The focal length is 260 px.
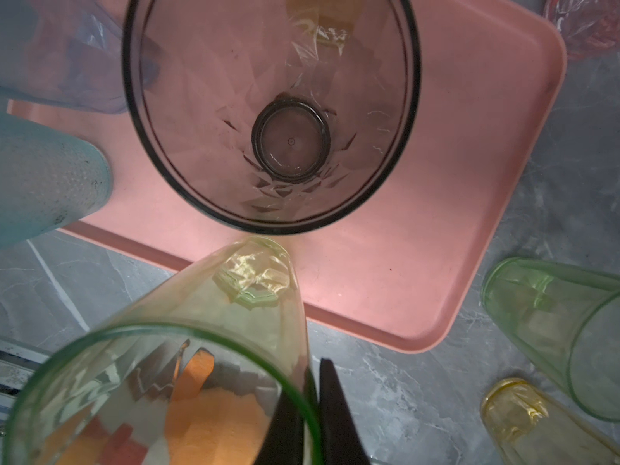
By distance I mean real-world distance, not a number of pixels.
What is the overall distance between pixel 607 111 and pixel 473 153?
120mm

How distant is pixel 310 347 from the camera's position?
0.246m

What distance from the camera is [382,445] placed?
270 mm

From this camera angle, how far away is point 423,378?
0.847ft

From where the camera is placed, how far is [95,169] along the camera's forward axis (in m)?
0.185

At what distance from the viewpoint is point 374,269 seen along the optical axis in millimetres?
233

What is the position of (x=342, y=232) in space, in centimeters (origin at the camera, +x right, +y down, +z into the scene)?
(2.8, 0.0, 22.5)

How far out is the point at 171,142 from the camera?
0.261ft

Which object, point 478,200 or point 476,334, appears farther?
point 476,334

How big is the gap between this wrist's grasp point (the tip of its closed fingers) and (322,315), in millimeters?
143

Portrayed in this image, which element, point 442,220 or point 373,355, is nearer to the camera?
point 442,220

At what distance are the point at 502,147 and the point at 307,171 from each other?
0.536 ft

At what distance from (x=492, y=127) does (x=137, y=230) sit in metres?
0.305

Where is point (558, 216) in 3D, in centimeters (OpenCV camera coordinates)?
(22.1, -1.3, 23.7)

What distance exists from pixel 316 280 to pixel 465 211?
13.9 cm

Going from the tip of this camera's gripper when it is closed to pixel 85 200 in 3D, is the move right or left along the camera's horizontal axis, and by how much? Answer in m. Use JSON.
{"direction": "left", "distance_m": 0.157}

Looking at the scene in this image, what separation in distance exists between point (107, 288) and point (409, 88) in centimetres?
26.7

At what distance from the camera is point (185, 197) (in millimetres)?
68

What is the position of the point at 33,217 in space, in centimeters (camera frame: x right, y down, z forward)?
(-15.4, -0.8, 14.2)

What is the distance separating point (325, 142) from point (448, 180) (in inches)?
4.28

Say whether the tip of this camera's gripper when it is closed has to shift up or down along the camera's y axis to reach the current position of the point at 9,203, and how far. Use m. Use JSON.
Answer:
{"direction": "up", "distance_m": 0.062}

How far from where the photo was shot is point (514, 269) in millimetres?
218

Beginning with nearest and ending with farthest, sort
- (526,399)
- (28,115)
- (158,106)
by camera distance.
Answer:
(158,106) < (28,115) < (526,399)

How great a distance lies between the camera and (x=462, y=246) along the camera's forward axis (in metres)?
0.234

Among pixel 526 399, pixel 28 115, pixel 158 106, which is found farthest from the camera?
pixel 526 399

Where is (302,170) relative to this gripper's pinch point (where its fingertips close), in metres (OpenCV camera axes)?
(-0.004, -0.096, 0.116)

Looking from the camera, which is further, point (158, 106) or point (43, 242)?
point (43, 242)
